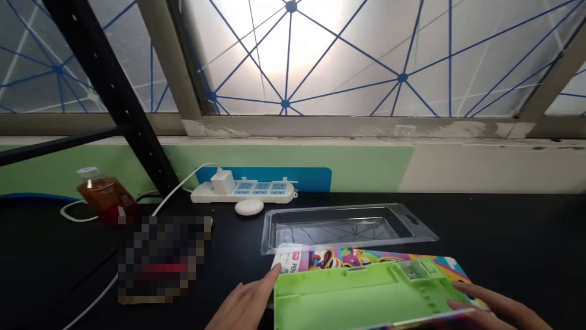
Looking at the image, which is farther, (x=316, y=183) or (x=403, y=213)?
(x=316, y=183)

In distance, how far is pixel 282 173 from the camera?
1.642 ft

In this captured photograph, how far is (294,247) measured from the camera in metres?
0.33

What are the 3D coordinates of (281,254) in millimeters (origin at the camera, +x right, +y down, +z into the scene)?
(-18, 196, 320)

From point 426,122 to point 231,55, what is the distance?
1.601 ft

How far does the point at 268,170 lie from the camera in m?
0.50

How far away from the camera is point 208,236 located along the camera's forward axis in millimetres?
382

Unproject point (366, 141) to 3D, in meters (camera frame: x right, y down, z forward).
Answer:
(0.181, -0.076, 0.457)

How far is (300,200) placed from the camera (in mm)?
474

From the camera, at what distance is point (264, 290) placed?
0.21 m

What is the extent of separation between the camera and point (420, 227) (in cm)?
33.3

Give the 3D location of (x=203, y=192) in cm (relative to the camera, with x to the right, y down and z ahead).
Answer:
(-20.6, 8.6, 46.2)

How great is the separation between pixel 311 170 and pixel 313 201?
100 millimetres

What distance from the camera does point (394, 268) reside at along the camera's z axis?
0.890 ft

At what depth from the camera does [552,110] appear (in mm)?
454

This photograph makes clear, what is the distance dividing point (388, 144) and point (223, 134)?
0.41 meters

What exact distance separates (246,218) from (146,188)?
343mm

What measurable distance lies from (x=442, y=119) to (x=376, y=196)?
30.7cm

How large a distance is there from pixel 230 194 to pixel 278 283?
0.26 metres
